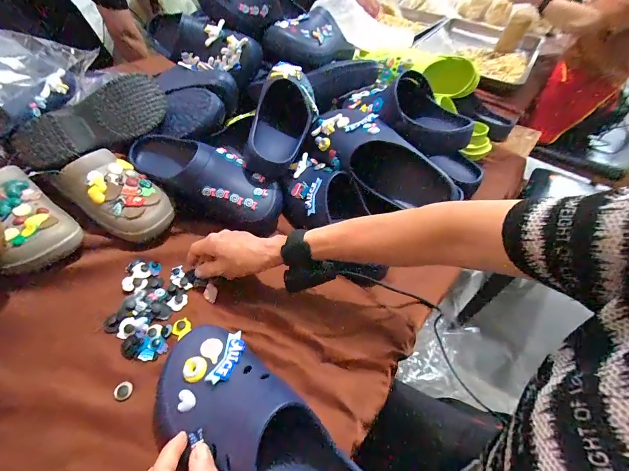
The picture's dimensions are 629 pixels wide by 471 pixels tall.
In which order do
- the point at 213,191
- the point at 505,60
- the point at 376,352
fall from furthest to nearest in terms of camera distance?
the point at 505,60, the point at 213,191, the point at 376,352

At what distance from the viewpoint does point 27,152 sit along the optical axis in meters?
0.482

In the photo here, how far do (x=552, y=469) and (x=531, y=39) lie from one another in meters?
1.764

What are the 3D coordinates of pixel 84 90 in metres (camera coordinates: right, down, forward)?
(-0.488, -0.308, 0.635)

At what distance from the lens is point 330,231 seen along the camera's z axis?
38.2 cm

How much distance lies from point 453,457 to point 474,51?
143.6 centimetres

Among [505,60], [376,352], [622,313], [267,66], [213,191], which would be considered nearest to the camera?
[622,313]

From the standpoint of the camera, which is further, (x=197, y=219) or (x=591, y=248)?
(x=197, y=219)

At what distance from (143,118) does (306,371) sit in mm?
515

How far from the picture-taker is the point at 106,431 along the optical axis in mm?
336

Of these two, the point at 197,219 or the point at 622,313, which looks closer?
the point at 622,313

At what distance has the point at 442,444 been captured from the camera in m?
0.501

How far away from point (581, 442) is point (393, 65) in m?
0.819

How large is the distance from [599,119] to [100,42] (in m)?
2.012

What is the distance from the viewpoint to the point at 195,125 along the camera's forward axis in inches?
22.81

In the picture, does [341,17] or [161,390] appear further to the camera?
[341,17]

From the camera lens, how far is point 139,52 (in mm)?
1107

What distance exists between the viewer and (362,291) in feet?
1.582

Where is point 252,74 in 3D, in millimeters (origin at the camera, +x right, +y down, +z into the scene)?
(-143, -370, 706)

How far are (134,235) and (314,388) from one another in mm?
348

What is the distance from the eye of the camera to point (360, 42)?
4.326 feet

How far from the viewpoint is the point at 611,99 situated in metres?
1.193

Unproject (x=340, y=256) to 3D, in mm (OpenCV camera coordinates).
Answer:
(31, 26, 387)
